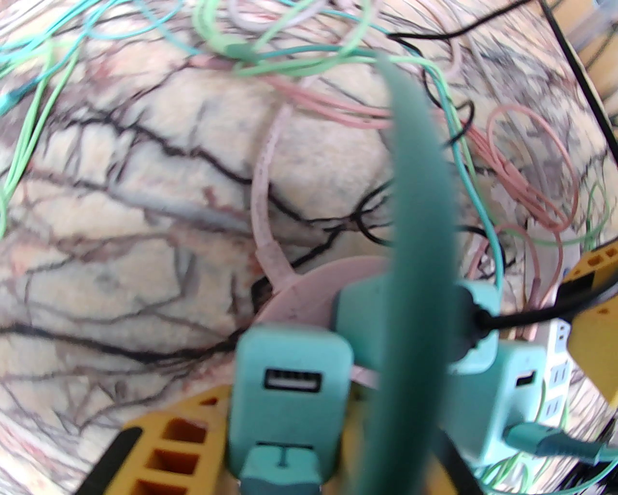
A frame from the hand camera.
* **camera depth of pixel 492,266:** 0.165 m
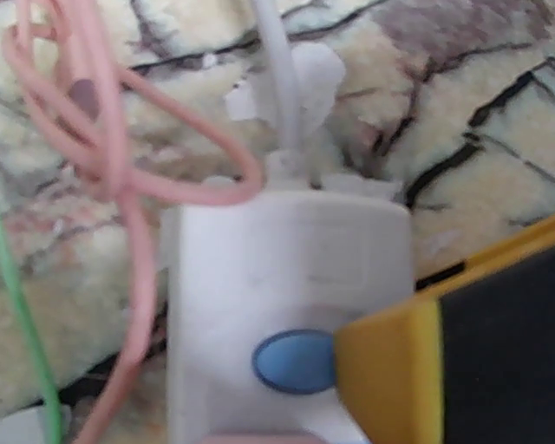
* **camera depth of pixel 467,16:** 0.175 m
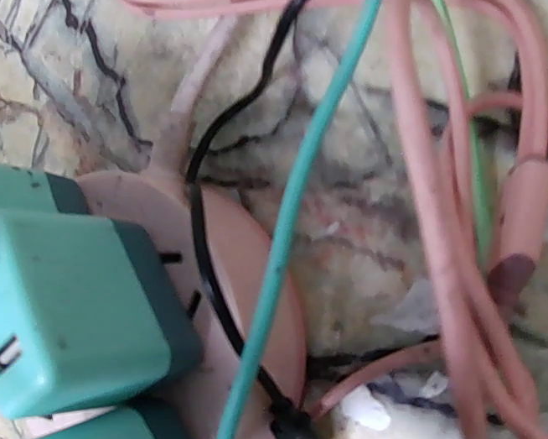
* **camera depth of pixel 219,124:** 0.166 m
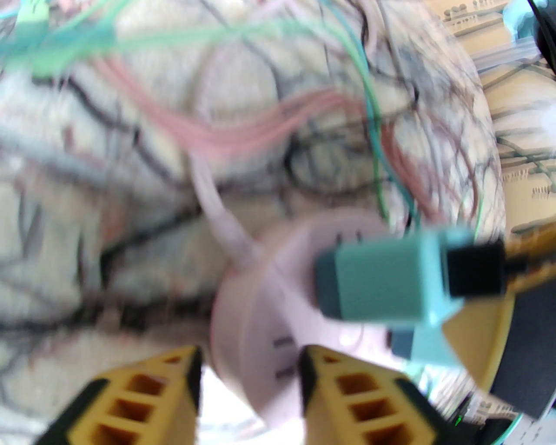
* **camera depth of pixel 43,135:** 0.081 m
